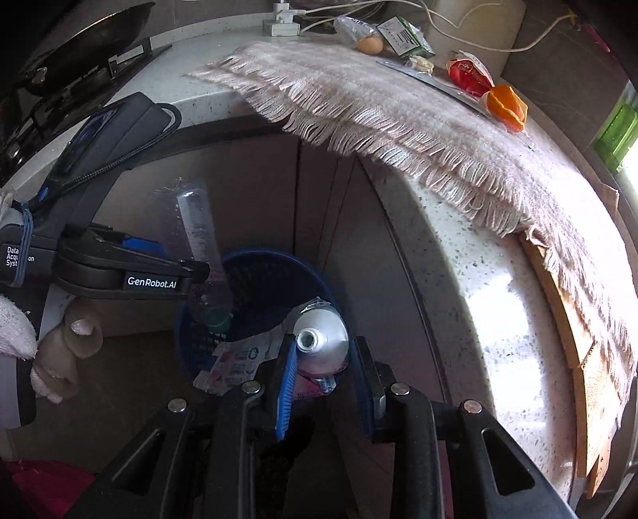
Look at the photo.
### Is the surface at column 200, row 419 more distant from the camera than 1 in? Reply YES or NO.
YES

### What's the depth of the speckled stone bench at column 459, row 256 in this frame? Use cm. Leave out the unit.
10.8

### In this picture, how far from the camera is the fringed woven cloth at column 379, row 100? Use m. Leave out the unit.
0.155

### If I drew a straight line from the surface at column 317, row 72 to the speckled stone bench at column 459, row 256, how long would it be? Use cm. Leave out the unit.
20.5

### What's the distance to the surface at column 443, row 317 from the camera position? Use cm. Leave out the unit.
11.2

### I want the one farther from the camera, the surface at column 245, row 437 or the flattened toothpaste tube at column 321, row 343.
flattened toothpaste tube at column 321, row 343

